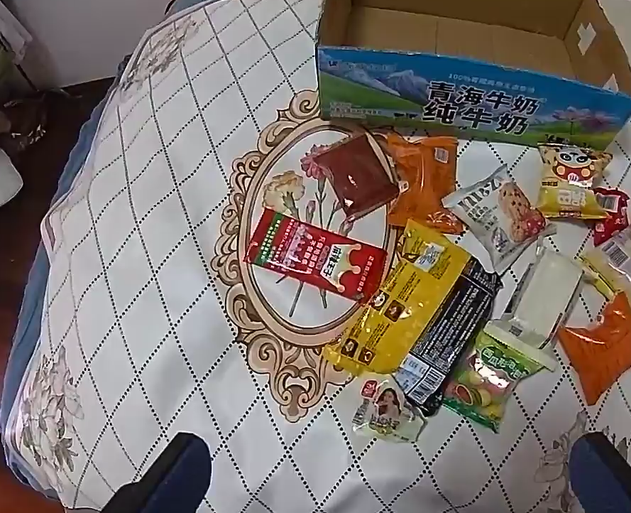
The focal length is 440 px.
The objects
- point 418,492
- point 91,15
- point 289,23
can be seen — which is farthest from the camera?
point 91,15

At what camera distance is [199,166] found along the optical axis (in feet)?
1.536

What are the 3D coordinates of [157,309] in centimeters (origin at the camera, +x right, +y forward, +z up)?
(-16.2, 42.3, -5.0)

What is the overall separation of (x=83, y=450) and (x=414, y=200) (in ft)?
1.478

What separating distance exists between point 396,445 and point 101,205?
1.387 ft

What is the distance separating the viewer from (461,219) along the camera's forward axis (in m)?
0.408

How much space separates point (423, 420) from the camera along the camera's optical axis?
0.353m

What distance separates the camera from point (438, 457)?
1.124ft

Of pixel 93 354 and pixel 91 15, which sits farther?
pixel 91 15

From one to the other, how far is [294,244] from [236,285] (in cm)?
6.9

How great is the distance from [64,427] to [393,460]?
0.373 metres

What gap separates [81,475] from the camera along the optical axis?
15.99 inches

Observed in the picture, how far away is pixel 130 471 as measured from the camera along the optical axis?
0.389 meters

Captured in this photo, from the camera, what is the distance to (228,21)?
55.2 cm

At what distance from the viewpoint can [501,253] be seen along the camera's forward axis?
1.284 feet

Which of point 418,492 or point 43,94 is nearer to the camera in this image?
point 418,492

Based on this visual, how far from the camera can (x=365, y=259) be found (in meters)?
0.407

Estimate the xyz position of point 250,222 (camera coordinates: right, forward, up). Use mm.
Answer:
(-66, 438, 34)

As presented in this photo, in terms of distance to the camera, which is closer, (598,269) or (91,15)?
(598,269)

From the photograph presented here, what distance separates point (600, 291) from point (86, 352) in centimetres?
54.8

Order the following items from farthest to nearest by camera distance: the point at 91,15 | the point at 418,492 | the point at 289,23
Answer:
the point at 91,15, the point at 289,23, the point at 418,492

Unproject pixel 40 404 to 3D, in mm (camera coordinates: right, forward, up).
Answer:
(-352, 442, -166)

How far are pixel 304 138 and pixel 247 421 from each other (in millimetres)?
291
